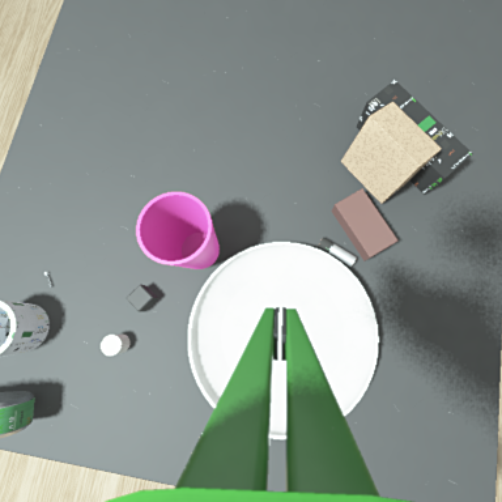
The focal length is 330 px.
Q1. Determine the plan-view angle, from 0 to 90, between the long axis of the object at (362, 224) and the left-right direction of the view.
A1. 60°

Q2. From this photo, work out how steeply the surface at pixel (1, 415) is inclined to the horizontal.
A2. 58°

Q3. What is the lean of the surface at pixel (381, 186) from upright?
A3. 17°

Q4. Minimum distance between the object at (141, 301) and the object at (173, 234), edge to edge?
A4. 52 millimeters

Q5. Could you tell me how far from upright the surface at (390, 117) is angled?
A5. 73°

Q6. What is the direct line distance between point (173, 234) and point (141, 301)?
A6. 90 millimeters

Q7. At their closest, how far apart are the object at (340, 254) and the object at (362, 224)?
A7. 8 millimeters

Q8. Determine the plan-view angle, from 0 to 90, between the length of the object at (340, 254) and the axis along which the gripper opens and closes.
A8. 31°

